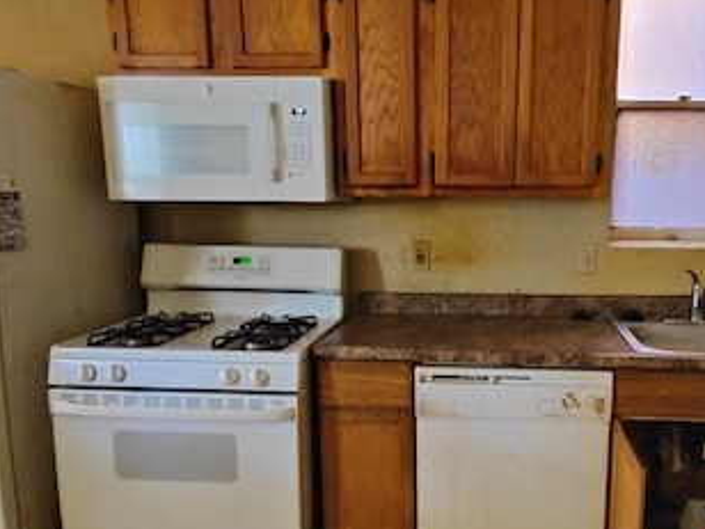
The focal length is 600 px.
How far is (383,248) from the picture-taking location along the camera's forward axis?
2.46 meters

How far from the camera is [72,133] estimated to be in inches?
94.3

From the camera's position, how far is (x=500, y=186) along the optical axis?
2.14 m

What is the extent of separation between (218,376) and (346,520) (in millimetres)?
645

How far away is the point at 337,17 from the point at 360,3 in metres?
0.09

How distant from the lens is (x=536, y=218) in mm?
2301

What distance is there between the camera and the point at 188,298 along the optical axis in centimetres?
257

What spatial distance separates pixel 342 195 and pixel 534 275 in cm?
81

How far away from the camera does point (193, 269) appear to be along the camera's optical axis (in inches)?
100

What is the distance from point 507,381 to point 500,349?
0.34ft

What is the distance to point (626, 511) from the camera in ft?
5.08

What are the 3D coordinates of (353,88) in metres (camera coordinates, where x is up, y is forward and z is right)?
(0.61, 2.21, 0.03)

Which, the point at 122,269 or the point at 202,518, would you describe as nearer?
the point at 202,518

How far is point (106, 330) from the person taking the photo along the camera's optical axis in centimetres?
226

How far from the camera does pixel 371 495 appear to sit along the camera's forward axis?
77.6 inches

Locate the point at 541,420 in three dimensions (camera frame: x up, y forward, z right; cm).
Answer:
(-49, 179, 60)

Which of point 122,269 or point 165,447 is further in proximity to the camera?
point 122,269

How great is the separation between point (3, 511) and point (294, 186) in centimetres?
137

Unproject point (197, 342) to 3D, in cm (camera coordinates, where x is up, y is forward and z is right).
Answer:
(-27, 211, -48)

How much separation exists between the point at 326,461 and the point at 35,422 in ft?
3.18
